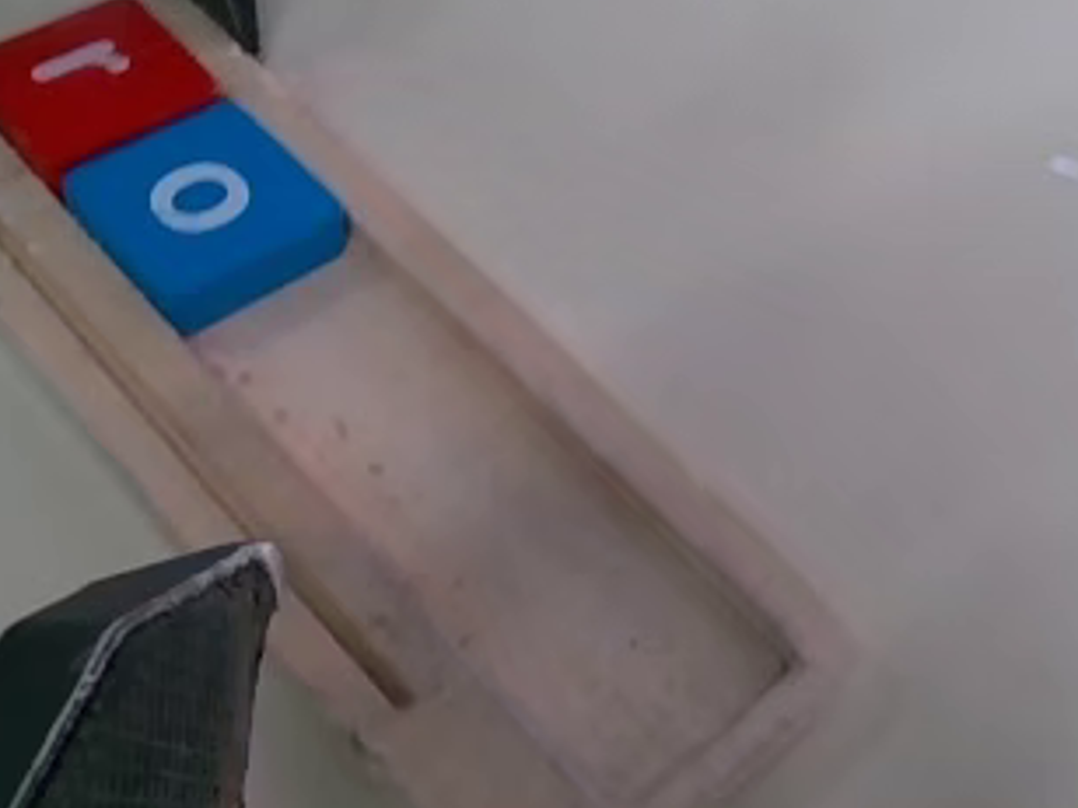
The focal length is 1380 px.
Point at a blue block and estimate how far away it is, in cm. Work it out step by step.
Position in the image: (208, 211)
Opposite edges: (115, 261), (296, 164)
Size in the image = √((296 - 115)² + (261 - 164)²) = 205 px
Physical size ≈ 3.0 cm
Depth = focal length × physical size / size in the image = 1380 × 3.0 / 205 = 20.2 cm
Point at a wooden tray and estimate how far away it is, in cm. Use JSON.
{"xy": [558, 641], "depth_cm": 17.2}
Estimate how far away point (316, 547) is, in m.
0.174
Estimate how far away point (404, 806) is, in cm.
15.6
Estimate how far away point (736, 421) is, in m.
0.186
